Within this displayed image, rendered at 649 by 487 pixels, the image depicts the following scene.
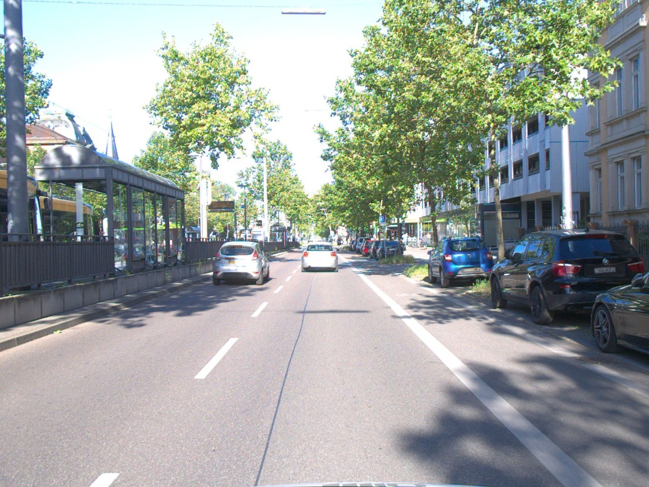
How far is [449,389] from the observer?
670cm

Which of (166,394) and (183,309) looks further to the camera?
(183,309)

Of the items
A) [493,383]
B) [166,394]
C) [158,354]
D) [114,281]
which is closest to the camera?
[166,394]

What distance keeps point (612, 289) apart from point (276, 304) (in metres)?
8.16

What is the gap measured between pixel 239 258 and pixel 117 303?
23.7 feet

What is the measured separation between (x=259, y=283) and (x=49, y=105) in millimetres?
17614

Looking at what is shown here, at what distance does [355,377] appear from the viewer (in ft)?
24.3

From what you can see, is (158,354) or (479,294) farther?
(479,294)

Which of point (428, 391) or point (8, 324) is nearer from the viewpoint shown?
point (428, 391)

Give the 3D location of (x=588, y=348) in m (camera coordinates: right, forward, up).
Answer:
(3.84, 9.43, -1.44)

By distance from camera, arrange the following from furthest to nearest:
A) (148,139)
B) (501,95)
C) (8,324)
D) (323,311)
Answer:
(148,139) > (501,95) > (323,311) > (8,324)

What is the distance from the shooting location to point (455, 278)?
70.5 feet

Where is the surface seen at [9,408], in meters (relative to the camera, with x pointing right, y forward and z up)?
(-2.82, 5.93, -1.41)

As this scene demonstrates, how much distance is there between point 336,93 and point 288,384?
20478 mm

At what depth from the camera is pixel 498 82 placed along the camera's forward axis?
1599 centimetres

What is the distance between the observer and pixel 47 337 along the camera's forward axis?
408 inches

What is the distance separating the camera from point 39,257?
38.7 feet

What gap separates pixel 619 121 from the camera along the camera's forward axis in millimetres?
28277

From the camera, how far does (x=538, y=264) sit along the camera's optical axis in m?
12.2

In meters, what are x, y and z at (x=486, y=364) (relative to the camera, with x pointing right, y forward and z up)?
(2.03, 8.17, -1.44)

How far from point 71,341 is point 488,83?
37.1 ft

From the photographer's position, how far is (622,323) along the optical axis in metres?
8.53

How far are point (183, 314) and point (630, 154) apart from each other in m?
21.7
